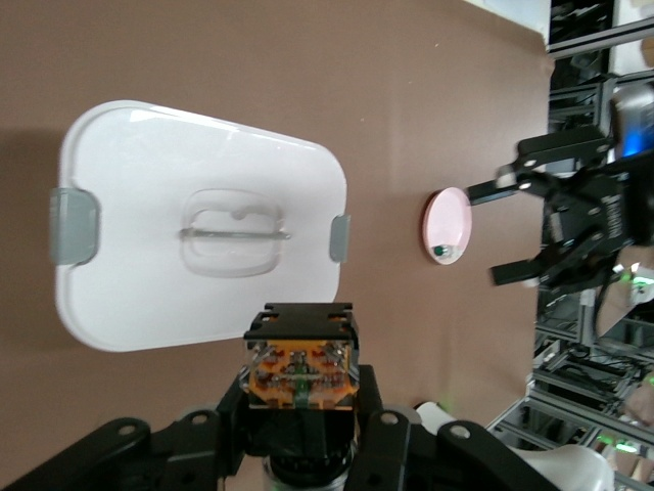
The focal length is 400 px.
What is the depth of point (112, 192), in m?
0.353
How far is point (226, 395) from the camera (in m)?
0.135
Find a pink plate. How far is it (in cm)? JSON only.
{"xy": [448, 217], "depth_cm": 95.1}
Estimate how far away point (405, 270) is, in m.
0.879
